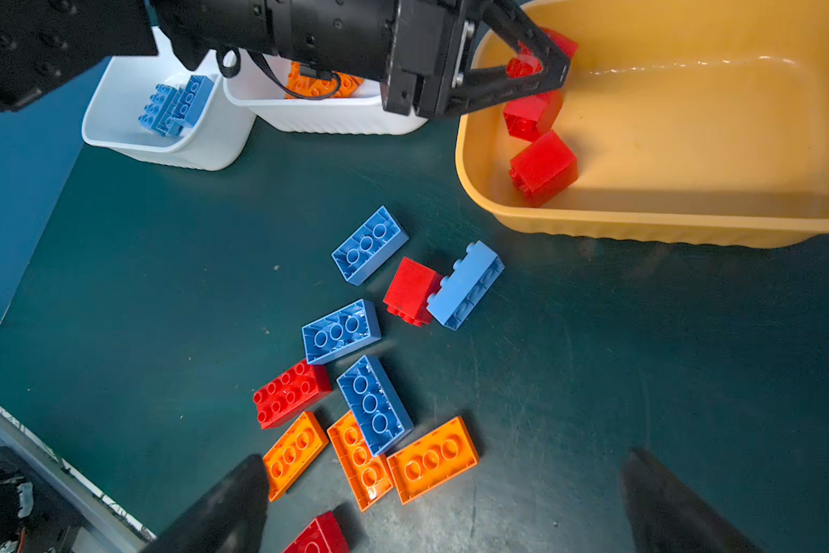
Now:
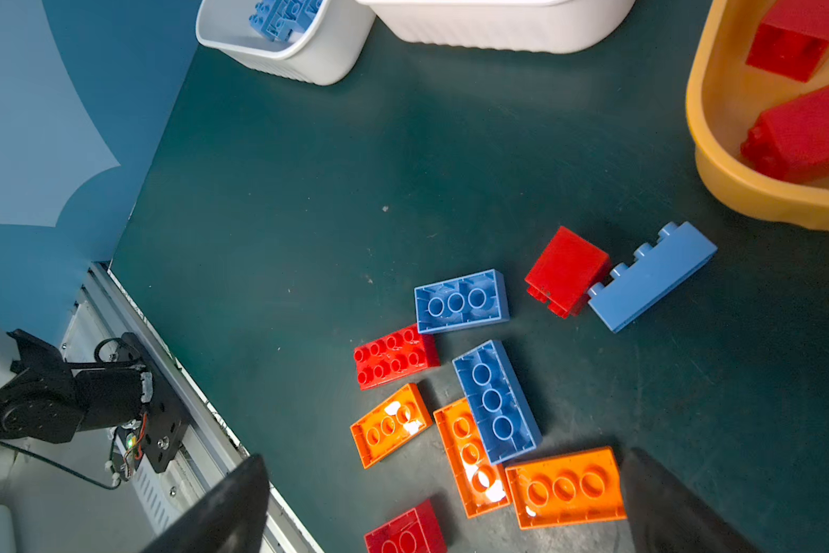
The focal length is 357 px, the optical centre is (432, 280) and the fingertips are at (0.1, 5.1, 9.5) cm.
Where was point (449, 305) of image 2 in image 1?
[331, 335]
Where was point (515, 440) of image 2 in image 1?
[391, 431]
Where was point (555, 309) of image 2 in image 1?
[407, 319]
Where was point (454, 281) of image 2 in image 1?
[333, 315]
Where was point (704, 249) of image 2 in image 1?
[491, 257]
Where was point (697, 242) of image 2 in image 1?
[486, 252]
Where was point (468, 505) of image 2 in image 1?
[361, 501]
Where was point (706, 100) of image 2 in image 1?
[470, 161]
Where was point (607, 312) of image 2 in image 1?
[439, 312]
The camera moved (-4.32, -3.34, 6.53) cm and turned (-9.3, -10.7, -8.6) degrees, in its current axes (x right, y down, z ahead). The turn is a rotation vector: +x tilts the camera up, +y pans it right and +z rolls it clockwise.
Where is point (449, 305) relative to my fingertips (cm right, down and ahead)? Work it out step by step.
In image 1: (331, 335)
Lens distortion: small
Without the rotation = (331, 335) rotated by (9.3, 10.7, 8.6) degrees = (398, 266)
Parallax in x = 398 − 449 = -51 px
Pixels from centre = 398 − 432 = -34 px
Depth = (focal length × move right − pixels from centre × move ahead) ÷ parallax = (357 × (-4.32) − (-34) × 6.53) ÷ (-51) = (-1542.24 − (-222.02)) ÷ (-51) = -1320.22 ÷ (-51) = 25.9 cm
Right of the camera = (x − centre x) × depth ÷ focal length = (449 − 432) × 25.9 ÷ 357 = 1.2 cm
Down from the camera = (y − centre y) × depth ÷ focal length = (305 − 280) × 25.9 ÷ 357 = 1.8 cm
Offset = (right, down, depth) − fingertips = (1.2, 1.8, 25.9) − (0.1, 5.1, 9.5) = (1.1, -3.3, 16.4) cm
Between the fingers? no
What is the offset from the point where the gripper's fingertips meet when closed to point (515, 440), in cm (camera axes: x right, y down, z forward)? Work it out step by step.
In image 1: (391, 431)
Lens distortion: small
Without the rotation = (391, 431) rotated by (9.3, 10.7, 8.6) degrees = (442, 363)
Parallax in y = 363 − 440 = -77 px
Pixels from centre = 363 − 280 = 83 px
Depth = (focal length × move down − pixels from centre × move ahead) ÷ parallax = (357 × (-3.34) − 83 × 6.53) ÷ (-77) = (-1192.38 − 541.99) ÷ (-77) = -1734.37 ÷ (-77) = 22.5 cm
Right of the camera ≈ 5.3 cm
Down from the camera ≈ 9.4 cm
Offset = (right, down, depth) − fingertips = (5.3, 9.4, 22.5) − (0.1, 5.1, 9.5) = (5.2, 4.3, 13.0) cm
Between the fingers? no
